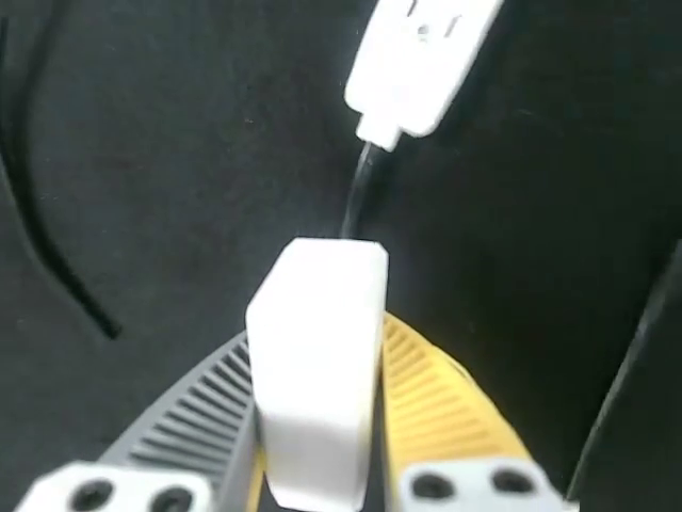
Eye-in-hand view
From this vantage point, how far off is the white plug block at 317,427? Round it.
10 centimeters

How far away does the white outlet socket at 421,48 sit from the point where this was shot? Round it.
13 centimeters

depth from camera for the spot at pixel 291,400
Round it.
10 centimeters

